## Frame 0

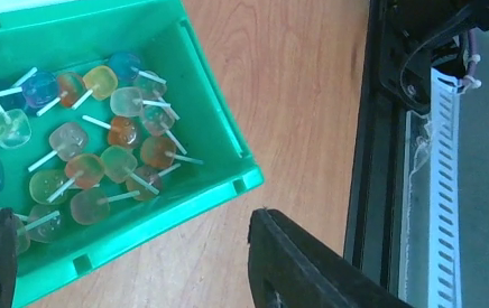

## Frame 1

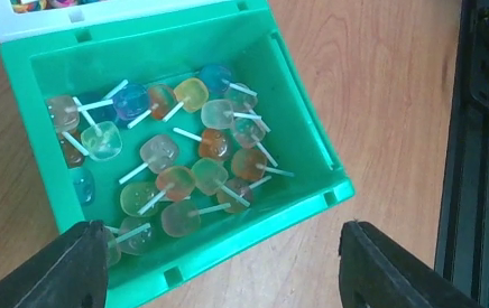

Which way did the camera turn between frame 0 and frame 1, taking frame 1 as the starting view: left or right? right
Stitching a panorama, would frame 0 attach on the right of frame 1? yes
